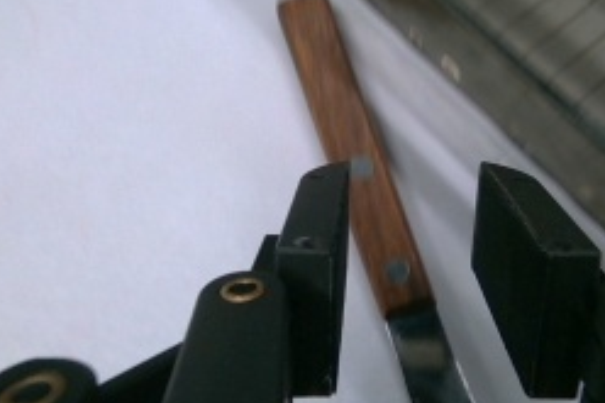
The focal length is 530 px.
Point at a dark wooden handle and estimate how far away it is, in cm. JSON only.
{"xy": [345, 123], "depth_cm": 13.5}
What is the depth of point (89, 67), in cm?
16.1
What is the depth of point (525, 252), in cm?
7.6
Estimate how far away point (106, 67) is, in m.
0.161
